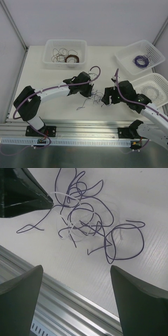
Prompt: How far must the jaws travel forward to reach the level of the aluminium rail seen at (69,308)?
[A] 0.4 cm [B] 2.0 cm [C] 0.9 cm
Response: B

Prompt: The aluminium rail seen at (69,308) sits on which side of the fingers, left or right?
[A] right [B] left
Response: B

